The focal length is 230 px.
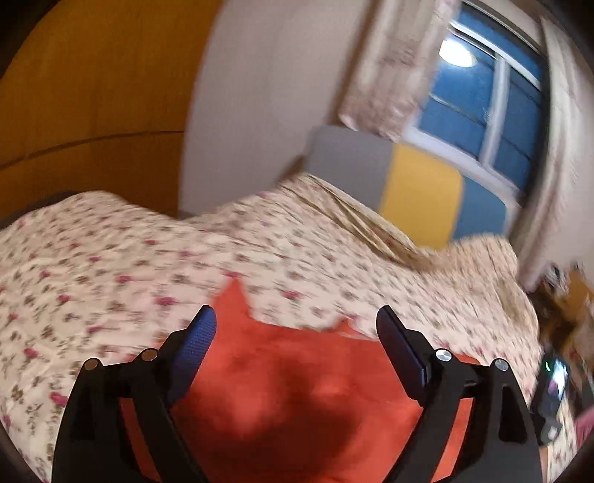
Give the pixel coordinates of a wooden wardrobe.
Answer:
[92, 92]

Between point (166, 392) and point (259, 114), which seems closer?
point (166, 392)

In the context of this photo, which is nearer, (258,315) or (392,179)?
(258,315)

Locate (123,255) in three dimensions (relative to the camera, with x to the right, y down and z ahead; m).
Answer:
(-0.311, 0.010, 0.326)

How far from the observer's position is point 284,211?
743mm

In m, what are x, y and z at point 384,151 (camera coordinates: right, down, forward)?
(0.392, -0.438, 0.914)

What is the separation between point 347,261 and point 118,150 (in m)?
1.24

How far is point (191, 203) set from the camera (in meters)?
1.60

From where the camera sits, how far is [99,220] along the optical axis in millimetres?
394

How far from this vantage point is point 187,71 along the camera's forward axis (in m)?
1.03

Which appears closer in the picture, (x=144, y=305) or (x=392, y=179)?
(x=144, y=305)

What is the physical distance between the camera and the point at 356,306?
0.38 meters

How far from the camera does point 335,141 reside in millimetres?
942

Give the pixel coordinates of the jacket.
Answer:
(297,390)

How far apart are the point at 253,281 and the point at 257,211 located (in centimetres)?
34.8

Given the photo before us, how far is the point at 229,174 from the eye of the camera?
1.43 metres

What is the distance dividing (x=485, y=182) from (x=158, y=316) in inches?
66.16

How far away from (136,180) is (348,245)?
4.074 feet

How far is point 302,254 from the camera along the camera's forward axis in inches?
23.76
